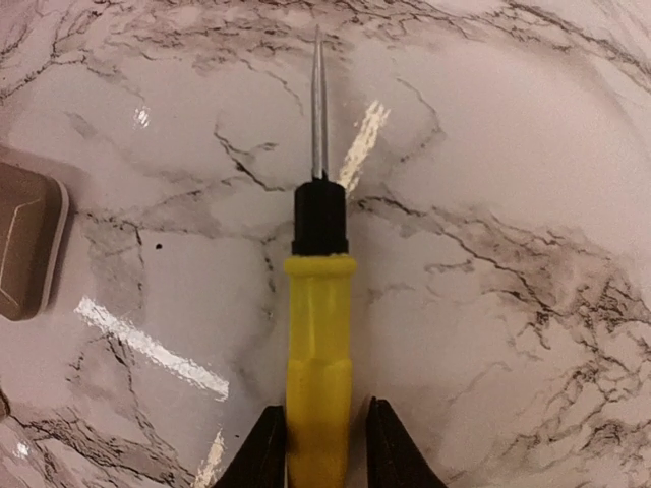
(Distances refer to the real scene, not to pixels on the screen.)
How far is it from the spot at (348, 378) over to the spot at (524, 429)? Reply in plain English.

distance from the spot at (348, 378) to the spot at (524, 429) is roughly 7.2 cm

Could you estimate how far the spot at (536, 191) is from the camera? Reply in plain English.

In camera coordinates, the spot at (536, 191) has a depth of 10.1 cm.

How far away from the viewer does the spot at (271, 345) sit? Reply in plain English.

Looking through the camera, the spot at (271, 345) is about 9.7 cm away.

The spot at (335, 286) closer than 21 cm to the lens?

yes

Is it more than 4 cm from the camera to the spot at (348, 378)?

yes

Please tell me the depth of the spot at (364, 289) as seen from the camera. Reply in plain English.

Looking through the camera, the spot at (364, 289) is about 9.8 cm away.

